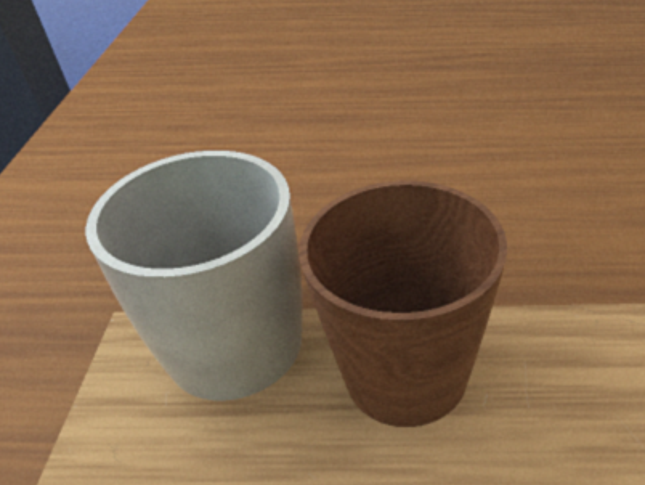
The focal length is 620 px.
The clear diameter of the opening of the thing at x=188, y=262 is 7.1 cm.
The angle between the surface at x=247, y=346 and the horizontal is 85 degrees.
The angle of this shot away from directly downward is 49 degrees.
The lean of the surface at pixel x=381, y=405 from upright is 8 degrees.
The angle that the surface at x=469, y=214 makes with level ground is 84 degrees.
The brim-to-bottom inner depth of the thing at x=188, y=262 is 7.8 cm.
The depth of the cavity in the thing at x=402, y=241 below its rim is 7.5 cm.
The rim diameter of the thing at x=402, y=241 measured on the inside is 7.0 cm.
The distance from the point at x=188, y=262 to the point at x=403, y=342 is 13.7 cm.
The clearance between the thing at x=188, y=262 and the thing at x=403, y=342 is 0.8 cm.
